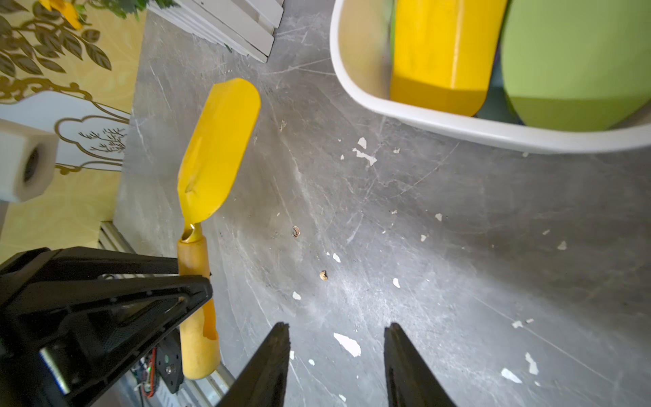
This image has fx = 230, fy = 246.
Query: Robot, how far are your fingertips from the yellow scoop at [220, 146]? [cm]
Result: Roughly 11.9 cm.
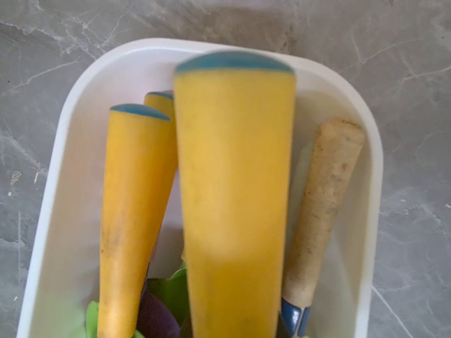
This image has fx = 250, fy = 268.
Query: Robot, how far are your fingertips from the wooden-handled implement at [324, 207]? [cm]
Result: Roughly 6.5 cm.
